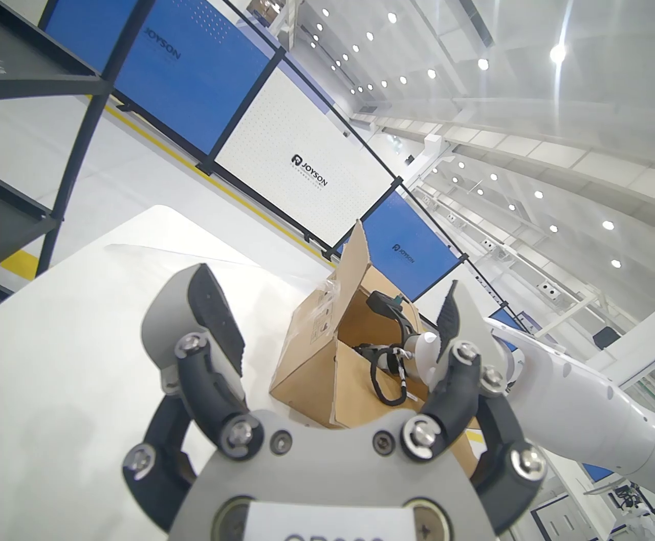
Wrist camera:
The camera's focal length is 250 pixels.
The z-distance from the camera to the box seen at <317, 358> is 33.8 centimeters.
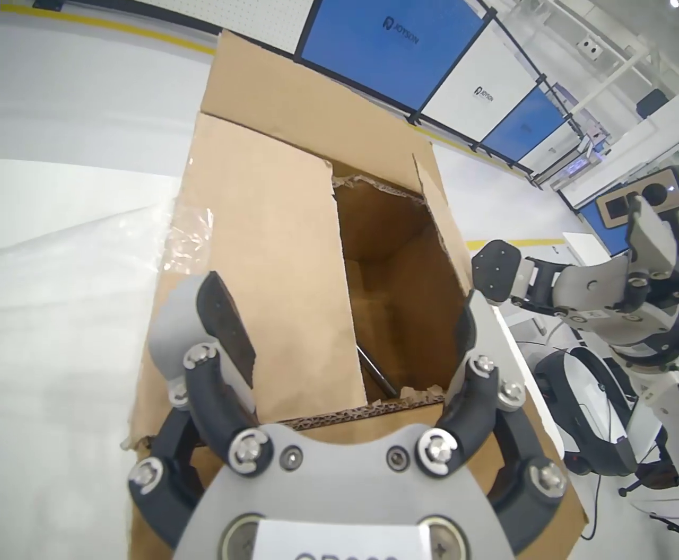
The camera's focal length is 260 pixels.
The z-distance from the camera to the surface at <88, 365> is 21.0 centimeters.
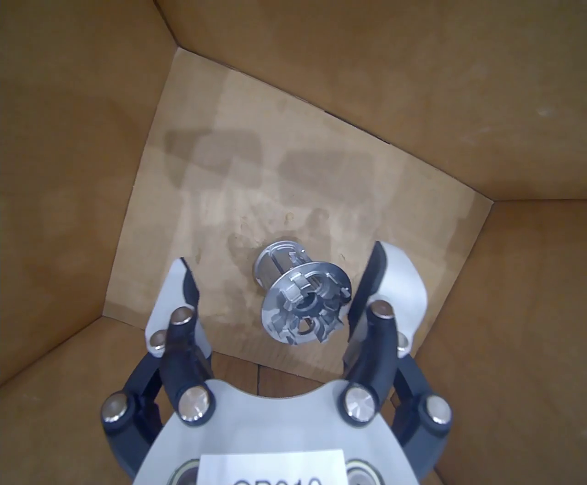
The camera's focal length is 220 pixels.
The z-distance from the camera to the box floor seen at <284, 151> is 18.3 centimeters.
